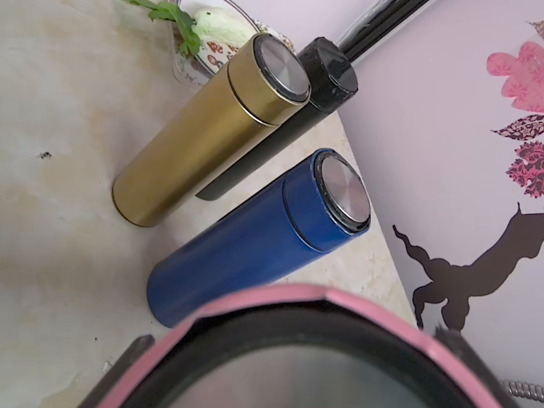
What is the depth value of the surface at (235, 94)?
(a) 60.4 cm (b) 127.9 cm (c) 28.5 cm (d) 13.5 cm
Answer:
c
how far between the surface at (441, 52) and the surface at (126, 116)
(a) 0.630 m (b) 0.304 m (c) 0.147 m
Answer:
a
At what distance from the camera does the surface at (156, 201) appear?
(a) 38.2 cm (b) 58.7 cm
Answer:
a
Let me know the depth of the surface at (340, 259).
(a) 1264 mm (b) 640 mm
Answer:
b
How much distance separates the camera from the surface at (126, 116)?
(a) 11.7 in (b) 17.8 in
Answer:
b
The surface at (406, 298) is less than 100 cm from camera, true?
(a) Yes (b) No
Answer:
a
